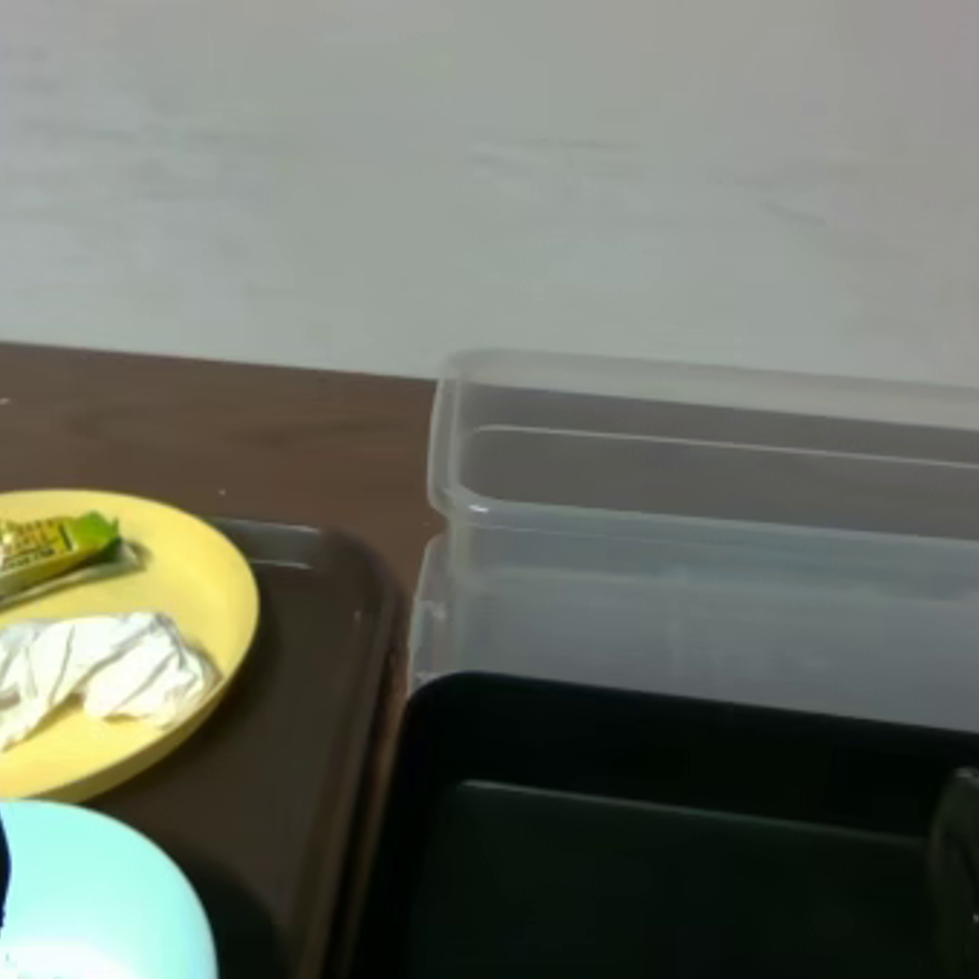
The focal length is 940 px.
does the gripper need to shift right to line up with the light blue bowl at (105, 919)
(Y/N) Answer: N
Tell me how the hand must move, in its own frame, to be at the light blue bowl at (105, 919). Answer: left by 8.7 centimeters, down by 11.9 centimeters, forward by 9.9 centimeters
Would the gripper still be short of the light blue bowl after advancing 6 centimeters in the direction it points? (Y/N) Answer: Y
